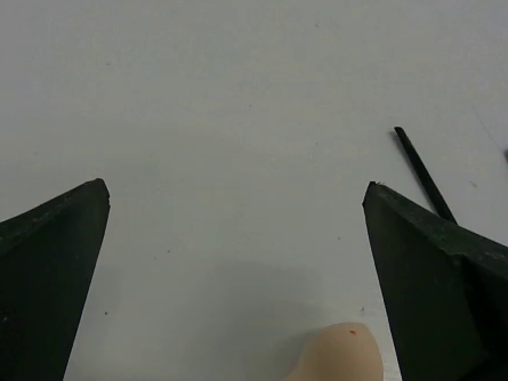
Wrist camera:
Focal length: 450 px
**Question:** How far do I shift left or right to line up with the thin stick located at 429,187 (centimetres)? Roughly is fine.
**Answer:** right 10 cm

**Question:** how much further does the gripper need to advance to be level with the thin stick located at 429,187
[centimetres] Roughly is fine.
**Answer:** roughly 5 cm

